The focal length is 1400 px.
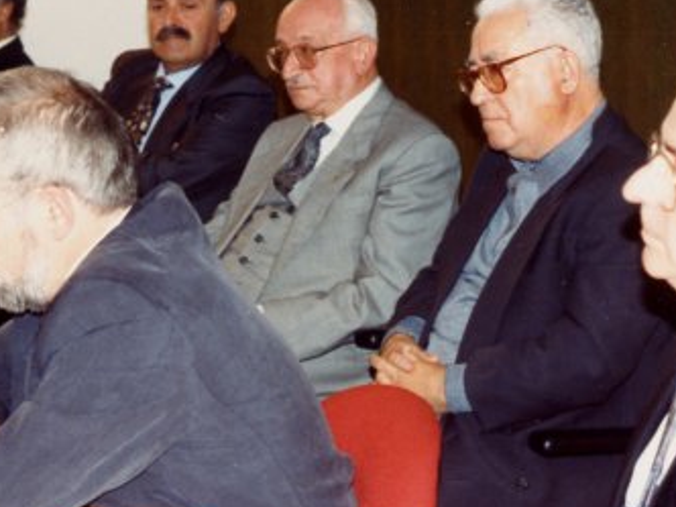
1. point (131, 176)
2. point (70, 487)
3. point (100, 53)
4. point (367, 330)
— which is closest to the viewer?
point (70, 487)

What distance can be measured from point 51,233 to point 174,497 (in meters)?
0.40

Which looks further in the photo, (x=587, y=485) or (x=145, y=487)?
(x=587, y=485)

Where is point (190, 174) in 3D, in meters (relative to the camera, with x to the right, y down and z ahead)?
(-0.43, -0.23, 4.05)

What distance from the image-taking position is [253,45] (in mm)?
5035

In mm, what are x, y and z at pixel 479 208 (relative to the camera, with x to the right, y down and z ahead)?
(305, -97, 3041)

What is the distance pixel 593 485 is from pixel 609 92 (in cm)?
167

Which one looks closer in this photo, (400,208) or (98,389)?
(98,389)

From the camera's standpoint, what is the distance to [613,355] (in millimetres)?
2575

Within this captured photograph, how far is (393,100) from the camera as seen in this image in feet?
11.4

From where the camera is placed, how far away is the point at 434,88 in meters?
4.55

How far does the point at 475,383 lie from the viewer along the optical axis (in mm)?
2669

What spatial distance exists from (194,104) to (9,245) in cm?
240

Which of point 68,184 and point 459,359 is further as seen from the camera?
point 459,359

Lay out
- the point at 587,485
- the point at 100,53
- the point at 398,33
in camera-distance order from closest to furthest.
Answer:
the point at 587,485
the point at 398,33
the point at 100,53

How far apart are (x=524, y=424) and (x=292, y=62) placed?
1308 mm

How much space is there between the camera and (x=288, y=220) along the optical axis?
3485 millimetres

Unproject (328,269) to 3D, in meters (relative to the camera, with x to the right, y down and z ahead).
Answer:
(-0.02, 0.04, 3.29)

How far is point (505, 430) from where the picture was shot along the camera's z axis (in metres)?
2.67

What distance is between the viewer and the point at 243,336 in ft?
5.99

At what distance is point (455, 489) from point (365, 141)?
1072mm

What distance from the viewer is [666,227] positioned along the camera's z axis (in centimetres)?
170

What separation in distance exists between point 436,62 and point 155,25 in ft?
3.00
